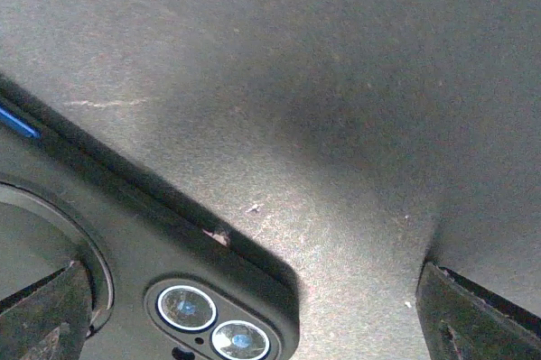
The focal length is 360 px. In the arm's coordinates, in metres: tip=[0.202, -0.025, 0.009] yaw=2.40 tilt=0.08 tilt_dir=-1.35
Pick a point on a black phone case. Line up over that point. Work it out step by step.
Black phone case: at (153, 250)
Spot straight below the gripper: (255, 285)
Offset right in the image ≈ -0.026 m
Offset up in the image ≈ 0.012 m
Image right, in the arm's axes = (cos(yaw), sin(yaw)) = (cos(2.40), sin(2.40)) = (-0.737, 0.675)
Image up, in the arm's axes = (-sin(yaw), cos(yaw)) = (-0.675, -0.737)
Move = offset right × image right + offset up × image up = -0.026 × (-0.737, 0.675) + 0.012 × (-0.675, -0.737) = (0.011, -0.026) m
Target = tip + move = (0.202, -0.025) + (0.011, -0.026) = (0.213, -0.051) m
Length of the move = √(0.011² + (-0.026)²) = 0.028 m
Already lined up (within 0.02 m)? 0.028 ≥ 0.02, so no
